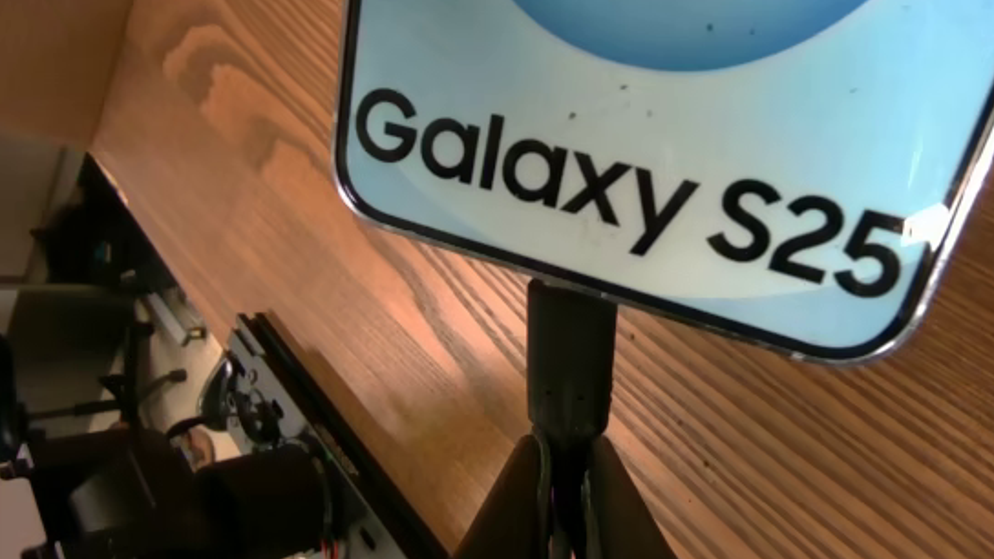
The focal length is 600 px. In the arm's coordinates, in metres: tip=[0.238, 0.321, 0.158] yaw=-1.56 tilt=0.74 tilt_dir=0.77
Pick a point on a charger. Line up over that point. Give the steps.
Charger: at (572, 357)
Going straight down, the gripper lands at: (790, 362)
Gap right in the picture ≈ 0.007 m (as if seen from straight overhead; perspective puts the point's pixel left of the landing spot)
Gap up in the picture ≈ 0.019 m
Picture right, in the arm's axes = (cos(yaw), sin(yaw)) = (cos(-1.56), sin(-1.56)) = (0.011, -1.000)
Picture up, in the arm's axes = (-sin(yaw), cos(yaw)) = (1.000, 0.011)
Move = gap right * picture right + gap up * picture up = 0.007 * (0.011, -1.000) + 0.019 * (1.000, 0.011) = (0.019, -0.007) m
New position = tip + move = (0.238, 0.321) + (0.019, -0.007) = (0.257, 0.314) m
Distance to move = sqrt(0.019^2 + (-0.007)^2) = 0.02025 m
Lined up before moving (within 0.02 m)? 0.02025 >= 0.02, so no
